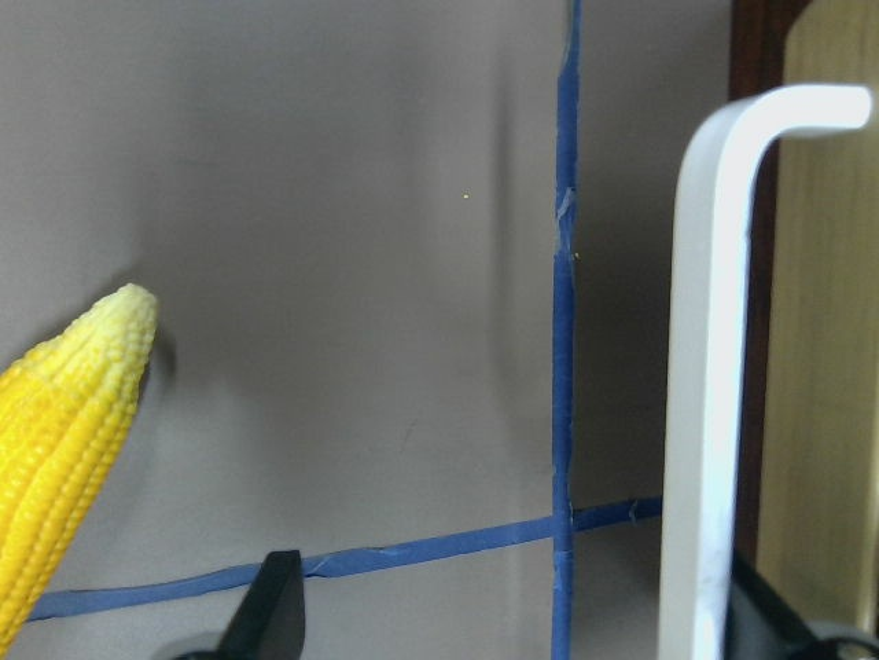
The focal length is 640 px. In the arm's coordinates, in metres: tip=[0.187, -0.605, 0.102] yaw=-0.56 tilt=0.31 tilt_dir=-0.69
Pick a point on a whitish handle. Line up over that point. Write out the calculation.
Whitish handle: pixel (701, 413)
Going straight down, the gripper lands at: (393, 437)
Error right in the image: about 0.031 m
Error up in the image: about 0.044 m
Image right, in the arm's axes = (cos(yaw), sin(yaw)) = (cos(-0.56), sin(-0.56)) = (0.847, -0.531)
Image up, in the arm's axes = (-sin(yaw), cos(yaw)) = (0.531, 0.847)
Move = error right * image right + error up * image up = 0.031 * (0.847, -0.531) + 0.044 * (0.531, 0.847) = (0.050, 0.021) m
New position = tip + move = (0.187, -0.605) + (0.050, 0.021) = (0.237, -0.584) m
Length of the move = sqrt(0.050^2 + 0.021^2) = 0.054 m
Lined up already (within 0.02 m)? 0.054 >= 0.02, so no
